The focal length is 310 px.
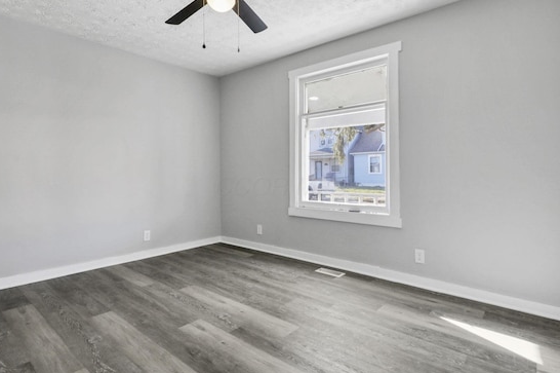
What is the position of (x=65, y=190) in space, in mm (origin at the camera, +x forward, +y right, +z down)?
(3423, -2395, 45)

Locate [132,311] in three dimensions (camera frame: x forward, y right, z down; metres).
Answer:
(2.50, -1.20, 1.02)

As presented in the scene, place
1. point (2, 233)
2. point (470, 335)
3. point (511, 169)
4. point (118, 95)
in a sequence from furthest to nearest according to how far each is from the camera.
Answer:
point (118, 95)
point (2, 233)
point (511, 169)
point (470, 335)

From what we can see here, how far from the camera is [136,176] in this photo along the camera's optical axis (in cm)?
404

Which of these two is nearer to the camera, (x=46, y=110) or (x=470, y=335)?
(x=470, y=335)

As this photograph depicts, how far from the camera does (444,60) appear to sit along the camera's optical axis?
2.84 metres

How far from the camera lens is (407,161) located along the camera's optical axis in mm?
3097

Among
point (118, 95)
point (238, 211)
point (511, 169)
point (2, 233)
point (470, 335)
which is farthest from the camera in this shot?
point (238, 211)

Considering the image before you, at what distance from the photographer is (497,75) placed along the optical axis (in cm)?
257

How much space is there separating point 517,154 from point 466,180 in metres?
0.42

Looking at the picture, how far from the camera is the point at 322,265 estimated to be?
372 centimetres

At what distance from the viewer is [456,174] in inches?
110

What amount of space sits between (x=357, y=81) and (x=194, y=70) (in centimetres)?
251

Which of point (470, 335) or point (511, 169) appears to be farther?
point (511, 169)

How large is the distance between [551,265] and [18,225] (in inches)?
190

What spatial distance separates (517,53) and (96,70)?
4.28m

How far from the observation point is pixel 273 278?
3279mm

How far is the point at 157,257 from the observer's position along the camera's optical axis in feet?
13.5

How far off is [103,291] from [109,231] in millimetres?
1038

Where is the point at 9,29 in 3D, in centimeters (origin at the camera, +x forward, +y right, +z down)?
(306, -269, -156)

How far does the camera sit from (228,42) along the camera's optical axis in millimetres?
3643

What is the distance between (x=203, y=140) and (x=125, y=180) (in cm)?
135

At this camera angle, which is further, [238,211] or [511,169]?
[238,211]
